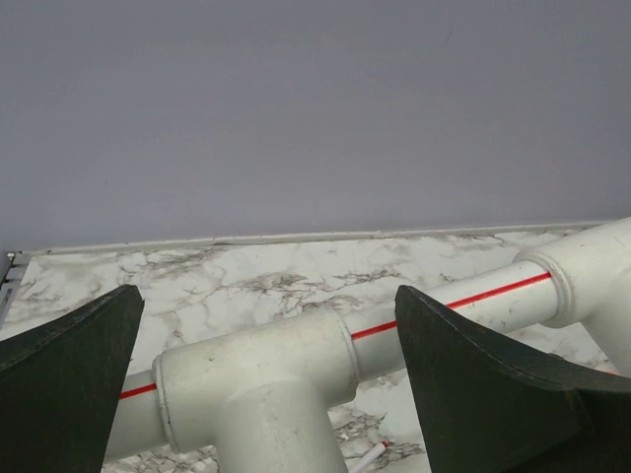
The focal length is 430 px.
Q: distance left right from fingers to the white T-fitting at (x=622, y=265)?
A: Right: 13.4 centimeters
